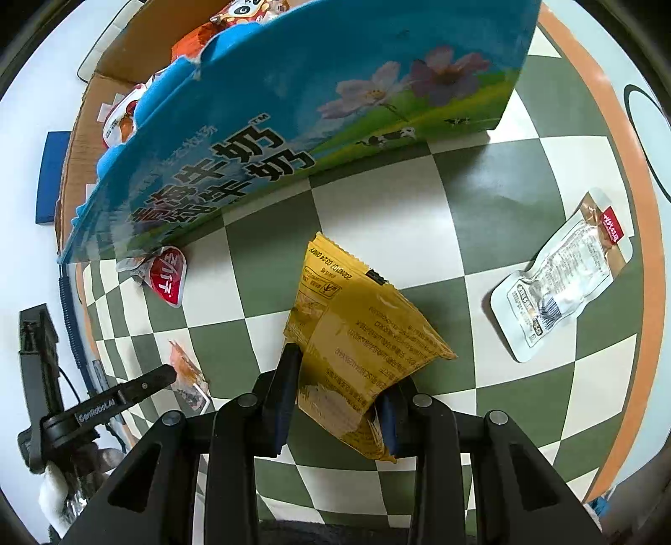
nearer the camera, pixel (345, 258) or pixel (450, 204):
pixel (345, 258)
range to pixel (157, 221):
142 millimeters
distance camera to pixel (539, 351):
120 millimeters
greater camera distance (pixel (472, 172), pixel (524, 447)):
pixel (472, 172)
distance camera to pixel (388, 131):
108 millimeters
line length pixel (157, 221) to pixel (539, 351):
263 millimeters
